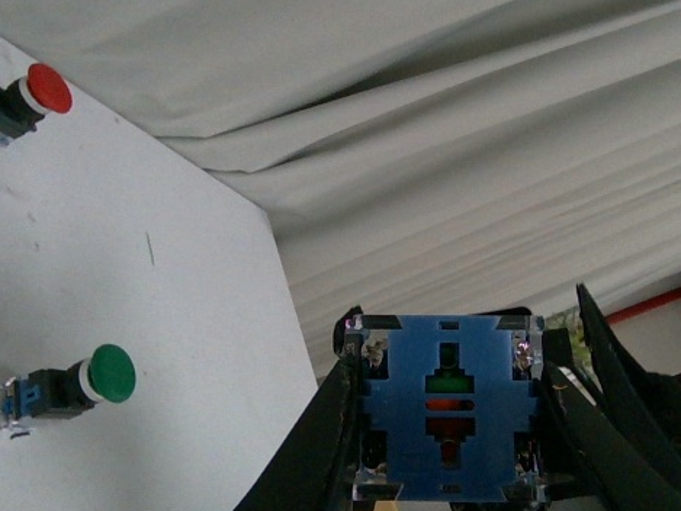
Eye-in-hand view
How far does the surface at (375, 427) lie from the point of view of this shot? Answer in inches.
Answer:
~4 inches
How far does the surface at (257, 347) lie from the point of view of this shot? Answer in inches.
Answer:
~29 inches
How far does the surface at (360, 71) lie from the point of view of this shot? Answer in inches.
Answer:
~26 inches
